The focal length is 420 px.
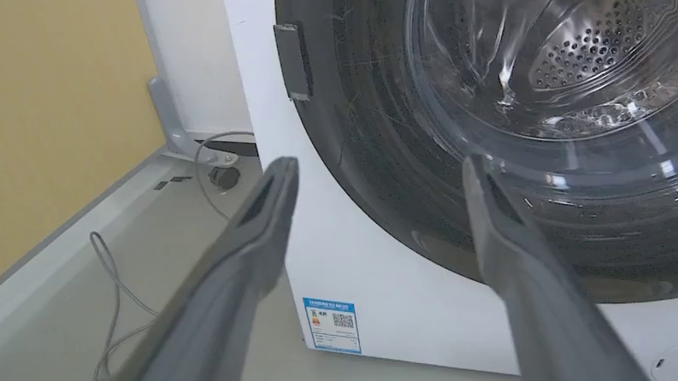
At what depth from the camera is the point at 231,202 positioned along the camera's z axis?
97.5cm

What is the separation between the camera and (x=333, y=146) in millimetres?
359

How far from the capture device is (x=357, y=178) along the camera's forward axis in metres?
0.373

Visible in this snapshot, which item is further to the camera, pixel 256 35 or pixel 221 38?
pixel 221 38

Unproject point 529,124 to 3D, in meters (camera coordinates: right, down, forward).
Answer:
(0.180, -0.062, 0.377)

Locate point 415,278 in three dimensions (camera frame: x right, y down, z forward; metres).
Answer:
(0.084, 0.098, 0.474)

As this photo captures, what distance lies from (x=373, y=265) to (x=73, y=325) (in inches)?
22.81

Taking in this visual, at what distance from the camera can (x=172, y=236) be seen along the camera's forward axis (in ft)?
3.028

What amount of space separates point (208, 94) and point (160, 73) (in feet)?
0.382

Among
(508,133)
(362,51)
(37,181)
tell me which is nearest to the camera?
(362,51)

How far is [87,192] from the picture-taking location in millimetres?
904

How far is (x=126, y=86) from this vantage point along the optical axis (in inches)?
36.96

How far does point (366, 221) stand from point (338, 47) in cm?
19.2

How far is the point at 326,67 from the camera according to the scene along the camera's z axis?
323 millimetres

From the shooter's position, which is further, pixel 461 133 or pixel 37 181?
pixel 37 181

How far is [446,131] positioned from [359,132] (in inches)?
3.33

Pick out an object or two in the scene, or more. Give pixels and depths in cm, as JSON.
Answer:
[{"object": "machine", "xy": [248, 18], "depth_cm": 34.2}, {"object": "door", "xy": [360, 128], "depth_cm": 35.3}]

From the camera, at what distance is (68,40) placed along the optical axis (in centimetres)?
79.9
